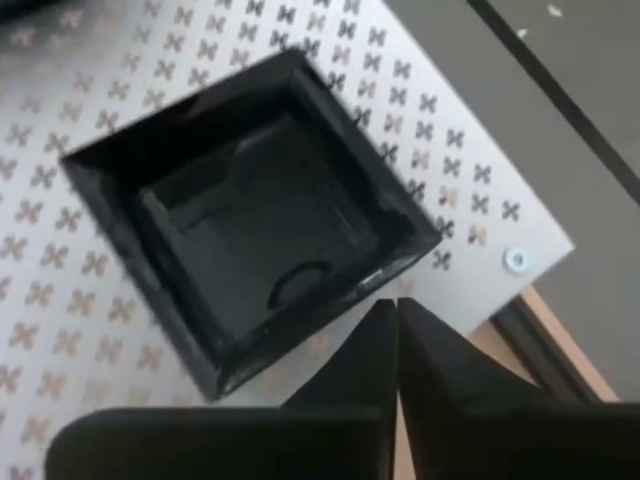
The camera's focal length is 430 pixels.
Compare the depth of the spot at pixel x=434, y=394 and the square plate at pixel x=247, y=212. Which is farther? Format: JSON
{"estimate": "square plate at pixel x=247, y=212"}

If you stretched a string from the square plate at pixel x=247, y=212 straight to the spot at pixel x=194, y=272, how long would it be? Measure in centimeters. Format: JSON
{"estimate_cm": 2.3}

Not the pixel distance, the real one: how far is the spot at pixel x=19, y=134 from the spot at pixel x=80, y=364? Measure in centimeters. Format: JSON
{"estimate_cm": 7.3}

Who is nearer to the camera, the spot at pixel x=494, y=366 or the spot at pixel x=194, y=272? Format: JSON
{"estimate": "spot at pixel x=494, y=366"}

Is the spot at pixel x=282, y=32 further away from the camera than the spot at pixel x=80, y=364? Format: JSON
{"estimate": true}

